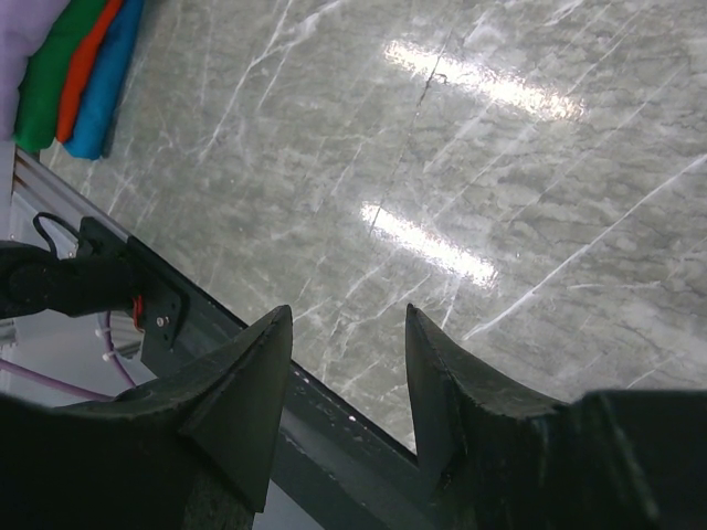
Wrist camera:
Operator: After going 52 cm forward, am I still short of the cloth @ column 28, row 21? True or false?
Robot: False.
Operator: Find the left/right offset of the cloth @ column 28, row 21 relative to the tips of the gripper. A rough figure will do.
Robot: Best guess: 29 cm to the left.
